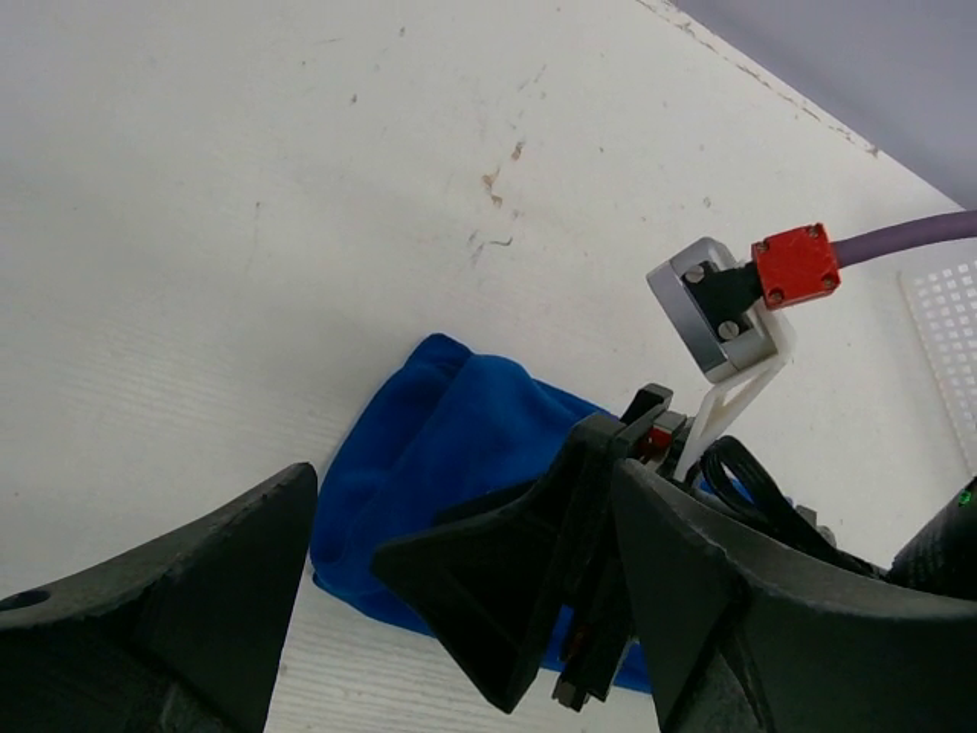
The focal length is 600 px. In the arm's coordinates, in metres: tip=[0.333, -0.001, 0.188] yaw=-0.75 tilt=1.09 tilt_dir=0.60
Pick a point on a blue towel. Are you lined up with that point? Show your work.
Blue towel: pixel (460, 428)
Going straight down, the gripper lands at: (345, 483)
Offset right in the image ≈ 0.061 m
Offset up in the image ≈ 0.031 m
Image right, in the arm's axes = (cos(yaw), sin(yaw)) = (cos(-0.75), sin(-0.75)) = (0.732, -0.682)
Image up, in the arm's axes = (-sin(yaw), cos(yaw)) = (0.682, 0.732)
Move = offset right × image right + offset up × image up = 0.061 × (0.732, -0.682) + 0.031 × (0.682, 0.732) = (0.066, -0.019) m
New position = tip + move = (0.333, -0.001) + (0.066, -0.019) = (0.399, -0.020) m
Distance to move = √(0.066² + (-0.019)²) = 0.069 m
Lined up (within 0.02 m)? 0.069 ≥ 0.02, so no
